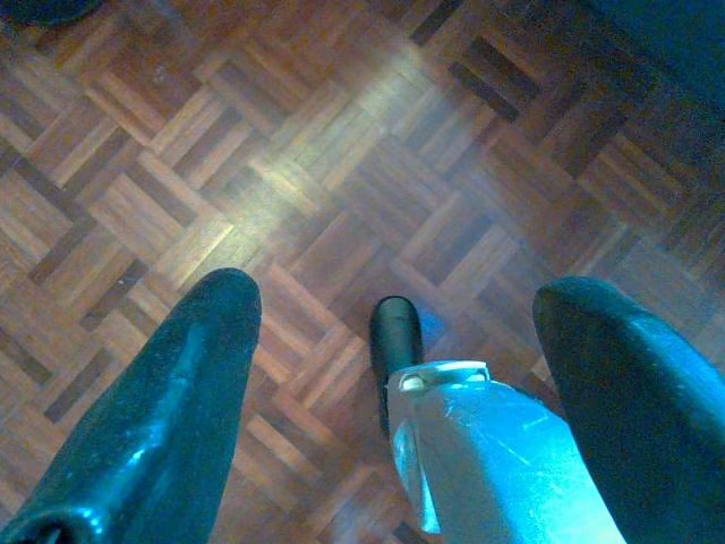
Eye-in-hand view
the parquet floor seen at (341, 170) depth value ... 0.663 m
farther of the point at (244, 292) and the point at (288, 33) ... The point at (288, 33)
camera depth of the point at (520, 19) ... 0.672 m
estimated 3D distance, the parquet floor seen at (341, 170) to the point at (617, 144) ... 0.408 m
